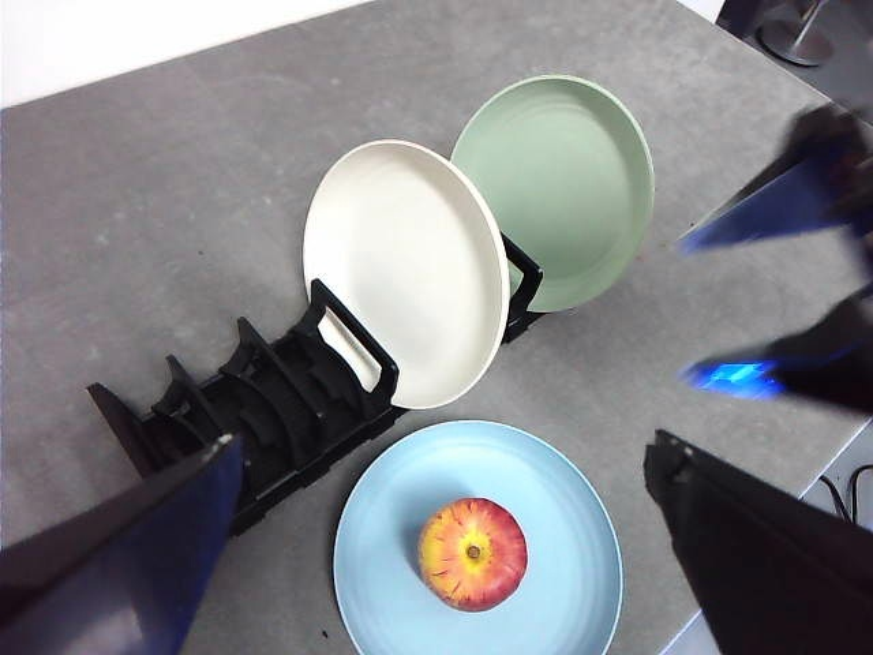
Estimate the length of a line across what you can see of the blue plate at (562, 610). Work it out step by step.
Real size ~ 20.0 cm
Edges: (337, 538), (615, 538)
Size in pixels = 615 - 337 = 278 px
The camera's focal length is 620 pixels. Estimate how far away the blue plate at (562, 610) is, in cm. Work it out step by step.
Distance = focal length * real size / size in pixels = 620 * 20.0 / 278 = 44.6 cm
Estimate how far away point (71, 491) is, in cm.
44.9
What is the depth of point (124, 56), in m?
0.716
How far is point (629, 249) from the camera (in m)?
0.497
